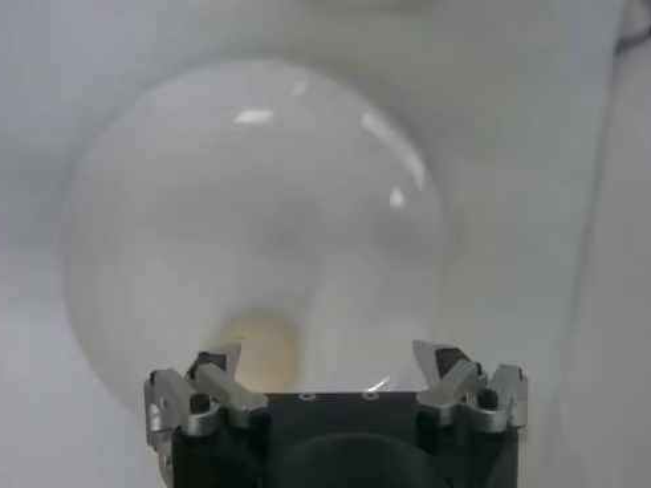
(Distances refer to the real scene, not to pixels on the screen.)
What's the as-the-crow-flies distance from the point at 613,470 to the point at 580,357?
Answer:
11.9 cm.
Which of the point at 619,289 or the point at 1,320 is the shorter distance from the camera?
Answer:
The point at 1,320.
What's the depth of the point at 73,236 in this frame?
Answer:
31.9 cm.
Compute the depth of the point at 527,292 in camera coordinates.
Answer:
41.3 cm.
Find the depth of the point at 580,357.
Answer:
42.7 cm.
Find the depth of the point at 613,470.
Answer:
43.5 cm.
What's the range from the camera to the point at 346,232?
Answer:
37.2 cm.
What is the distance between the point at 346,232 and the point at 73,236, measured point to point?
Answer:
21.2 cm.
